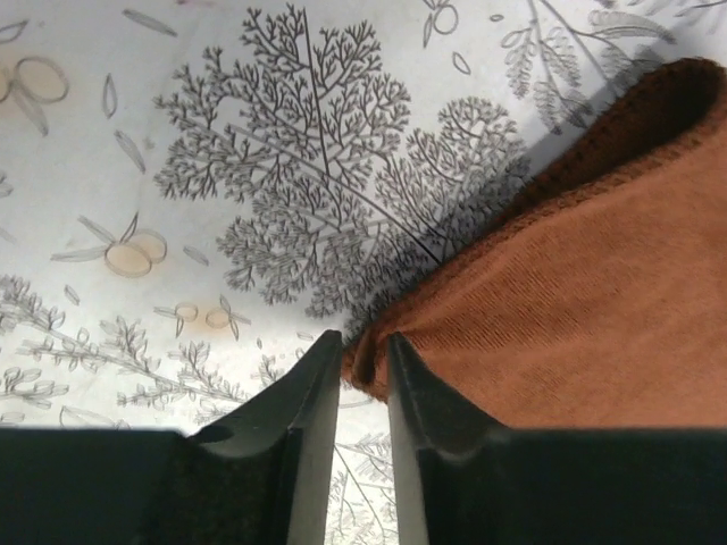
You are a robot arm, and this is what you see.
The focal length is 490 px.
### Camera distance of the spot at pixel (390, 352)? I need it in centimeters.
Approximately 13.0 cm.

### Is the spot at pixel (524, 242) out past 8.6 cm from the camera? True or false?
True.

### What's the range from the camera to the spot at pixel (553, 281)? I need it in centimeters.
Approximately 16.1 cm.

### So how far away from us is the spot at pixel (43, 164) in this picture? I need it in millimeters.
Approximately 102 mm.

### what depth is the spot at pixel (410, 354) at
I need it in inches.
Approximately 4.7 in.

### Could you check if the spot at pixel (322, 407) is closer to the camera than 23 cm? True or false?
True.

